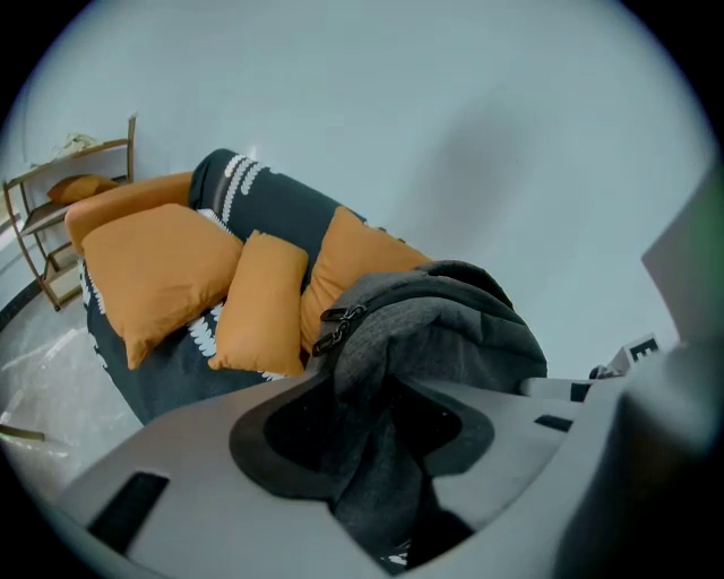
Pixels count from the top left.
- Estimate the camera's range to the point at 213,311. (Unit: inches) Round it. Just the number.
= 14
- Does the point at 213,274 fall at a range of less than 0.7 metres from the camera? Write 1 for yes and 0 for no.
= 1
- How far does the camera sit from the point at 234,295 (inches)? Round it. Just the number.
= 12
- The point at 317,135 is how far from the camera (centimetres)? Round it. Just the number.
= 41
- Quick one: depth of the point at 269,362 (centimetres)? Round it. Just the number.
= 28
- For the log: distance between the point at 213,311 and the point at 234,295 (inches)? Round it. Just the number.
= 5
